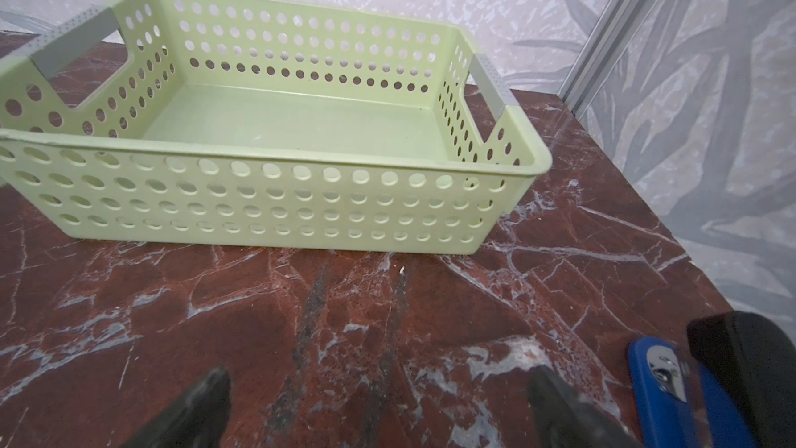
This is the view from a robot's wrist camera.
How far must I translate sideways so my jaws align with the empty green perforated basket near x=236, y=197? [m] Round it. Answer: Left: 0.07 m
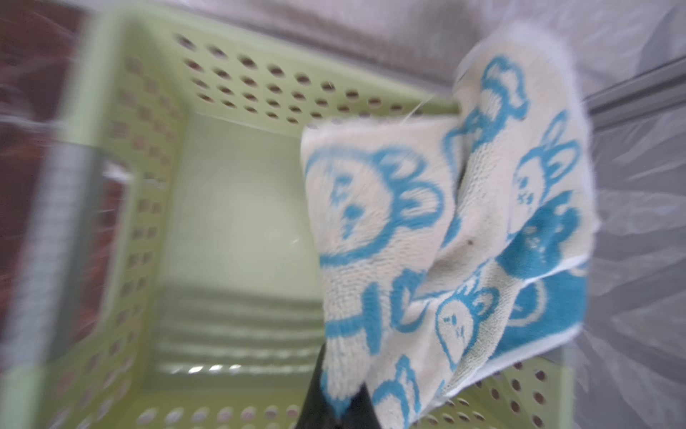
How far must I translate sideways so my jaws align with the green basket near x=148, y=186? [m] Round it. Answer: Left: 0.11 m
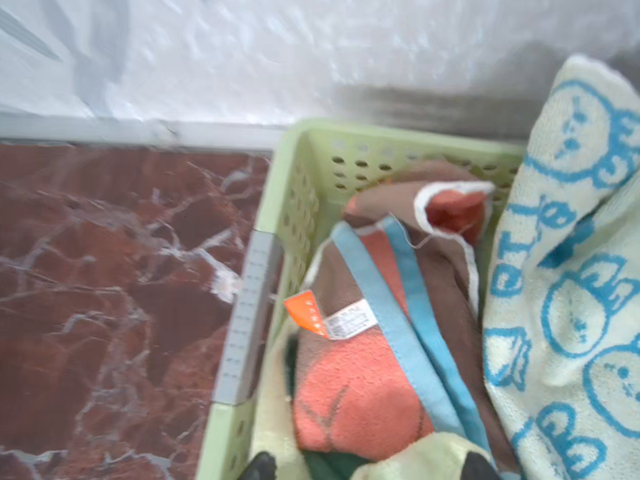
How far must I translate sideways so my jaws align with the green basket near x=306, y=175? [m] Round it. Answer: Left: 0.03 m
